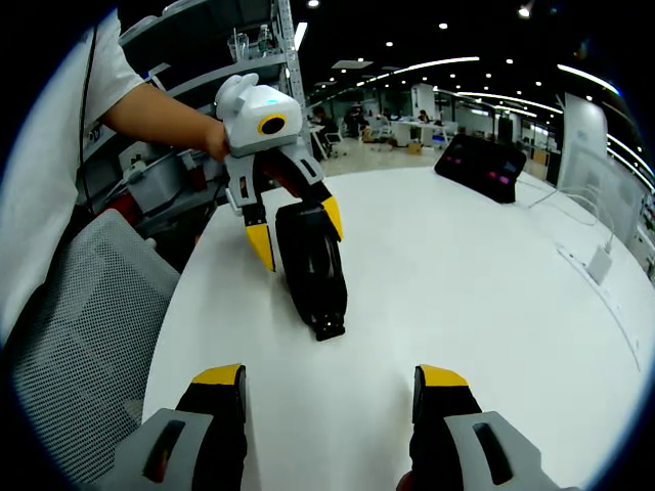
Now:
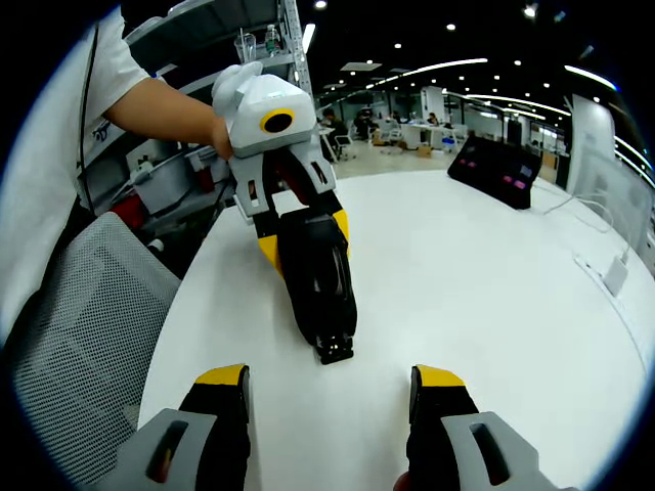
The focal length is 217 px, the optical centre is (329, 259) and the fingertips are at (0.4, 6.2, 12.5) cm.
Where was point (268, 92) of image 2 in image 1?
[264, 99]
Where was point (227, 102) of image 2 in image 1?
[230, 107]
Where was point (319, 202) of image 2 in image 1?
[313, 198]
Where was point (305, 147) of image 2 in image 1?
[294, 148]
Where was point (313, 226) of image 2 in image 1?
[307, 217]
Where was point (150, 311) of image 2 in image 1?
[152, 303]
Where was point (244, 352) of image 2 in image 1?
[242, 341]
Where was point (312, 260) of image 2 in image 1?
[307, 245]
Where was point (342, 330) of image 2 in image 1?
[334, 310]
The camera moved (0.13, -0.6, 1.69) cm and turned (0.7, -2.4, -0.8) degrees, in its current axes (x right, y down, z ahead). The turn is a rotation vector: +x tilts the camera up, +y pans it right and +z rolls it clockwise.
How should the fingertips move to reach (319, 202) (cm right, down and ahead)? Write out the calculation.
In image 1: (313, 198)
Lens distortion: small
Without the rotation = (313, 198) rotated by (-0.7, 2.4, 0.8) degrees = (323, 201)
Disparity in x = 323 - 319 = 4 px, too small to triangulate
Depth by eye ≈ 20.4 cm
Right of the camera = (x - centre x) * depth / focal length = (319 - 329) * 20.4 / 217 = -0.9 cm
Down from the camera = (y - centre y) * depth / focal length = (202 - 259) * 20.4 / 217 = -5.4 cm
Offset = (right, down, depth) - fingertips = (-0.9, -5.4, 20.4) - (0.4, 6.2, 12.5) = (-1.3, -11.6, 7.9) cm
Between the fingers? no
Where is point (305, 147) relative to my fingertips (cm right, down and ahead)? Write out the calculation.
In image 1: (294, 148)
Lens distortion: small
Without the rotation = (294, 148) rotated by (-0.7, 2.4, 0.8) degrees = (305, 152)
Disparity in y = 152 - 147 = 5 px, too small to triangulate
Depth by eye ≈ 20.4 cm
Right of the camera ≈ -2.5 cm
Down from the camera ≈ -11.6 cm
Offset = (right, down, depth) - fingertips = (-2.5, -11.6, 20.4) - (0.4, 6.2, 12.5) = (-2.9, -17.8, 7.9) cm
Between the fingers? no
